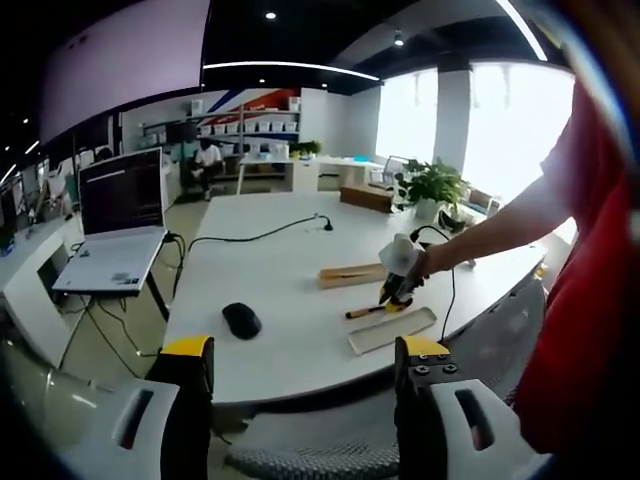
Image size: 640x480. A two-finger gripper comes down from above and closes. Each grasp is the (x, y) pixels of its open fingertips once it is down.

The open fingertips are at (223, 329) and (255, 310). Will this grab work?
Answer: Yes

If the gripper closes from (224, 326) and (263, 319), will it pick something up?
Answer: Yes

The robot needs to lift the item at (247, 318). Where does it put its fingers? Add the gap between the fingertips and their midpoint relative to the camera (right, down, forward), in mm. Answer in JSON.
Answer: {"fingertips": [[225, 330], [257, 312]], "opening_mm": 86, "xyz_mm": [-152, 170, 415]}

